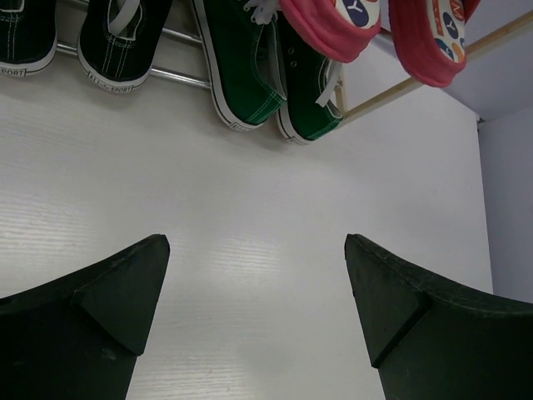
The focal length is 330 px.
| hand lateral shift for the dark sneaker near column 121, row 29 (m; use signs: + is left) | 0.11 |
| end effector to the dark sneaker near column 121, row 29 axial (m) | 0.19 |
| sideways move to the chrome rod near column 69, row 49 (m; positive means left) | 0.18 |
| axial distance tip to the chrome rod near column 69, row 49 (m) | 0.23 |
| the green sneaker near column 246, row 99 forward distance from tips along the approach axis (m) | 0.22 |
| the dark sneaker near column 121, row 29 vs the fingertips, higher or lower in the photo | higher |
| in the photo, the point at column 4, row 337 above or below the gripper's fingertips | below |
